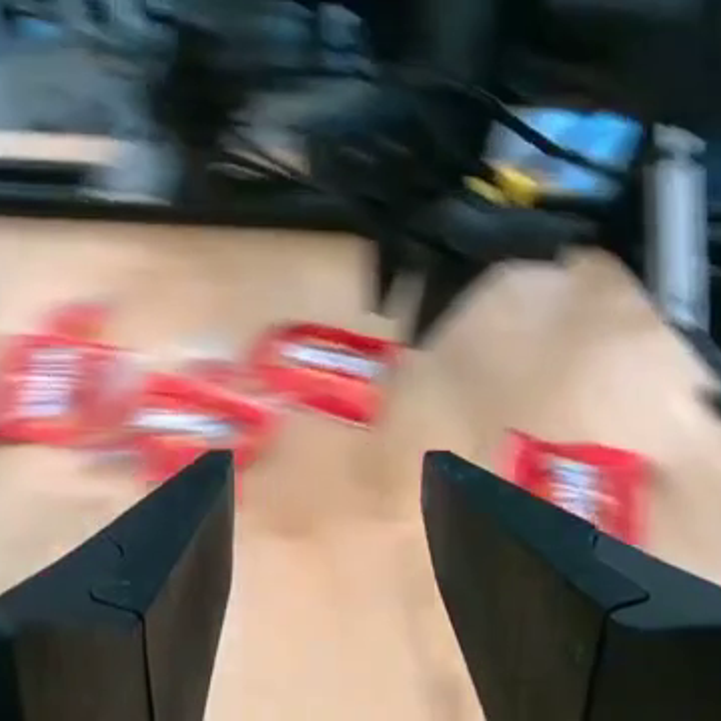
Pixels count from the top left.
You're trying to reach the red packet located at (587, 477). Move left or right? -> Right, that's it.
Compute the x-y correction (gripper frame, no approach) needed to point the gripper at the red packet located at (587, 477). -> Move the gripper 6.0 in to the right and 4.6 in down.
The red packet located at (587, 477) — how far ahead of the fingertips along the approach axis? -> It's 8.1 in.
